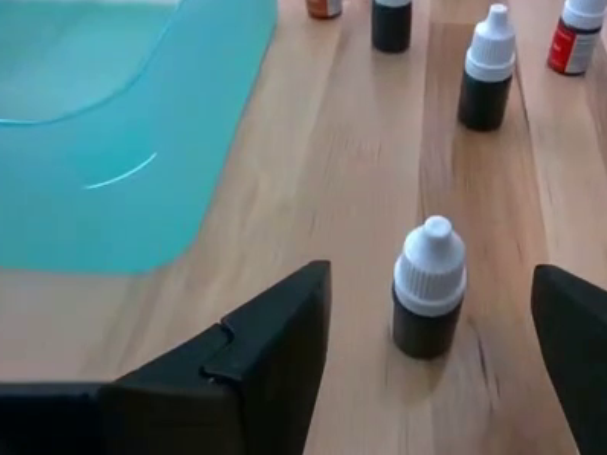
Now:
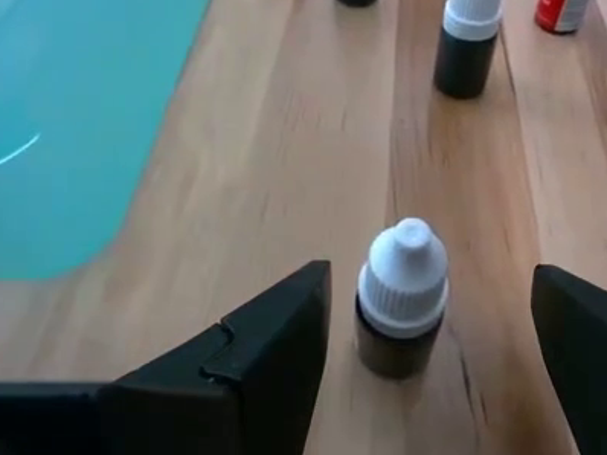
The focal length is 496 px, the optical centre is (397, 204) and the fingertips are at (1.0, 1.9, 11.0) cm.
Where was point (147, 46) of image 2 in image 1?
[221, 89]
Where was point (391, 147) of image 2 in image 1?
[420, 172]
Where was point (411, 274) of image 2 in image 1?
[436, 258]
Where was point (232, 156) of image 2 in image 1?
[286, 180]
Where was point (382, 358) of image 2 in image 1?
[412, 337]
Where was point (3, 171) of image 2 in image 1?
[127, 182]
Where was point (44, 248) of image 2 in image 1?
[142, 247]
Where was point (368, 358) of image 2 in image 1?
[400, 337]
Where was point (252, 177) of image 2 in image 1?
[302, 198]
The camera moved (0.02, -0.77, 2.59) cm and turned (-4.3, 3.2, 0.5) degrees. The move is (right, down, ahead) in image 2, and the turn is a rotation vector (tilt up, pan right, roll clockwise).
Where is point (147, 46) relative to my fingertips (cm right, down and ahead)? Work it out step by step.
Match in image 1: (221, 89)
Lens distortion: small
Without the rotation = (221, 89) rotated by (4.3, -3.2, -0.5) degrees = (184, 48)
Shift in x = 184 - 147 = 37 px
Pixels from centre = 184 - 397 = -213 px
Depth = (focal length * move right - pixels from centre * move ahead) / shift = (496 * 0.02 - (-213) * 2.59) / 37 = (9.92 - (-551.67)) / 37 = 561.59 / 37 = 15.2 cm
Right of the camera = (x - centre x) * depth / focal length = (147 - 397) * 15.2 / 496 = -7.7 cm
Down from the camera = (y - centre y) * depth / focal length = (46 - 204) * 15.2 / 496 = -4.8 cm
From the fingertips = (right, down, depth) - fingertips = (-7.7, -4.8, 15.2) - (1.0, 1.9, 11.0) = (-8.7, -6.7, 4.2) cm
Between the fingers? no
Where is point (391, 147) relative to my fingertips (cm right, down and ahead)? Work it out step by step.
Match in image 1: (420, 172)
Lens distortion: small
Without the rotation = (420, 172) rotated by (4.3, -3.2, -0.5) degrees = (392, 134)
Shift in y = 134 - 147 = -13 px
Pixels from centre = 134 - 204 = -70 px
Depth = (focal length * move down - pixels from centre * move ahead) / shift = (496 * (-0.77) - (-70) * 2.59) / (-13) = (-381.92 - (-181.3)) / (-13) = -200.62 / (-13) = 15.4 cm
Right of the camera = (x - centre x) * depth / focal length = (391 - 397) * 15.4 / 496 = -0.2 cm
Down from the camera = (y - centre y) * depth / focal length = (147 - 204) * 15.4 / 496 = -1.8 cm
From the fingertips = (right, down, depth) - fingertips = (-0.2, -1.8, 15.4) - (1.0, 1.9, 11.0) = (-1.2, -3.7, 4.4) cm
Between the fingers? no
